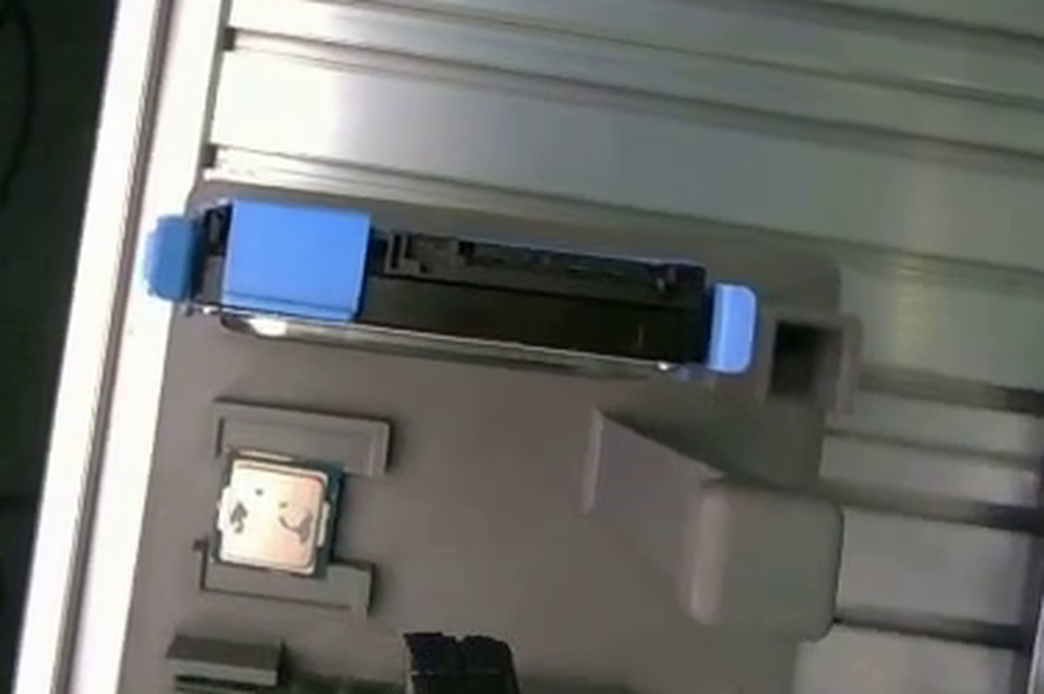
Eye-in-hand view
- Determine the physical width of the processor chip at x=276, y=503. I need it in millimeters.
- Approx. 34mm
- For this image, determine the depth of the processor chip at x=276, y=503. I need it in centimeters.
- Approx. 34.5cm
